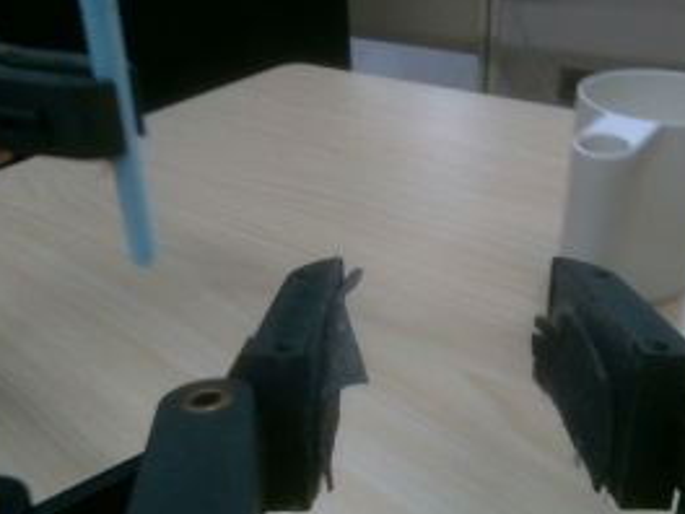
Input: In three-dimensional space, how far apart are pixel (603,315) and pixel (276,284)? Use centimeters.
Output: 25.4
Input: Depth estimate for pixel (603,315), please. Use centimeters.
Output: 7.7
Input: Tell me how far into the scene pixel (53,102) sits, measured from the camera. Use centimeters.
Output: 16.5
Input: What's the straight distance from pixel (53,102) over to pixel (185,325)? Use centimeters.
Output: 15.5
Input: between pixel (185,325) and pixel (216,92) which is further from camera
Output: pixel (216,92)
